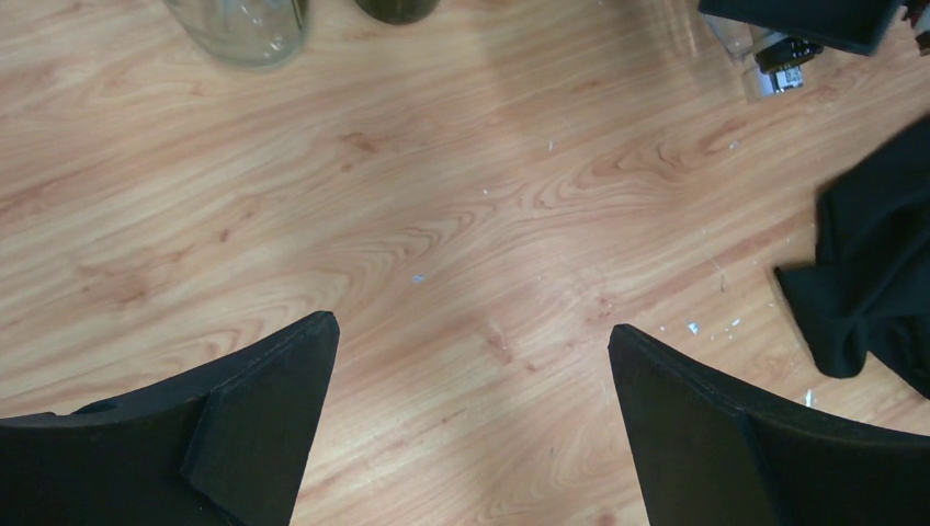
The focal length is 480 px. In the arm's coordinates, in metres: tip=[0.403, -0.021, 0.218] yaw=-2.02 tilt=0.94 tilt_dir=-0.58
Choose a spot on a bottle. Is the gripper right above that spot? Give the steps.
Bottle: at (250, 32)
Going straight down, the gripper lands at: (424, 307)
Error right in the image ~ -0.127 m
Error up in the image ~ 0.189 m
Image right, in the arm's axes = (cos(yaw), sin(yaw)) = (cos(-2.02), sin(-2.02)) = (-0.434, -0.901)
Image up, in the arm's axes = (-sin(yaw), cos(yaw)) = (0.901, -0.434)
Move = error right * image right + error up * image up = -0.127 * (-0.434, -0.901) + 0.189 * (0.901, -0.434) = (0.225, 0.032) m
New position = tip + move = (0.403, -0.021) + (0.225, 0.032) = (0.628, 0.011) m
Distance to move = sqrt(0.225**2 + 0.032**2) = 0.227 m
Lined up (within 0.02 m)? 0.227 >= 0.02, so no
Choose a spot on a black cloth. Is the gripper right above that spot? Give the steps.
Black cloth: at (857, 296)
Going straight down, the gripper lands at: (424, 307)
Error right in the image ~ 0.347 m
Error up in the image ~ 0.014 m
Image right, in the arm's axes = (cos(yaw), sin(yaw)) = (cos(-2.02), sin(-2.02)) = (-0.434, -0.901)
Image up, in the arm's axes = (-sin(yaw), cos(yaw)) = (0.901, -0.434)
Move = error right * image right + error up * image up = 0.347 * (-0.434, -0.901) + 0.014 * (0.901, -0.434) = (-0.138, -0.319) m
New position = tip + move = (0.403, -0.021) + (-0.138, -0.319) = (0.265, -0.340) m
Distance to move = sqrt((-0.138)**2 + (-0.319)**2) = 0.348 m
Lined up (within 0.02 m)? 0.348 >= 0.02, so no
